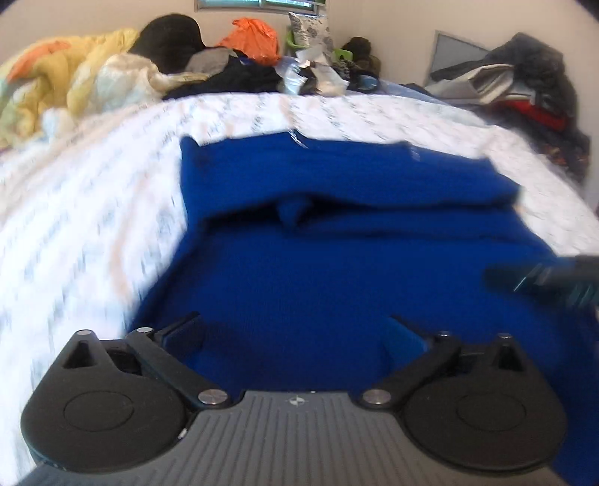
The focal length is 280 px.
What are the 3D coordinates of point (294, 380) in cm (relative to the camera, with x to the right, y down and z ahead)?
(0.0, 7.0, 13.9)

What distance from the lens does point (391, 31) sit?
6.562ft

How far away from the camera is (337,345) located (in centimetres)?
15.6

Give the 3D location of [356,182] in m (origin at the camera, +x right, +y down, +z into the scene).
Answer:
(0.060, -0.066, 0.262)

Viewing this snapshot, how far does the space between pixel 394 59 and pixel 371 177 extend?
9.064 ft

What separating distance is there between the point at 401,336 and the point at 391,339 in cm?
1.3

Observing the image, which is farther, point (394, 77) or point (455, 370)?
point (394, 77)

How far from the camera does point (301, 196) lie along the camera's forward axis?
22.4 centimetres

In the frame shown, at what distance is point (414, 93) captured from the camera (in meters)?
0.775

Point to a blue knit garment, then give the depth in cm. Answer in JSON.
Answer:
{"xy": [337, 261], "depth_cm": 20.4}

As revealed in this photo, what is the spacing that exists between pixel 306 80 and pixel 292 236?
662 millimetres

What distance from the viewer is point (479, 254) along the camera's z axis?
0.741ft

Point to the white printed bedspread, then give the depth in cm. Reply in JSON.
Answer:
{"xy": [93, 209], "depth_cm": 23.3}

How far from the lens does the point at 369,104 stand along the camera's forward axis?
1.932ft

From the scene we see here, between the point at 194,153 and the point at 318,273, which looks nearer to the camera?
the point at 318,273

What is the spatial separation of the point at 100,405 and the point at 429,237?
0.841ft

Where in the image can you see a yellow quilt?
[56, 78]

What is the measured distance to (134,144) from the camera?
34.8 cm

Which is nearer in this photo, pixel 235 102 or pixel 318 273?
pixel 318 273

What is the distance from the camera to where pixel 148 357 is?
7.5 centimetres
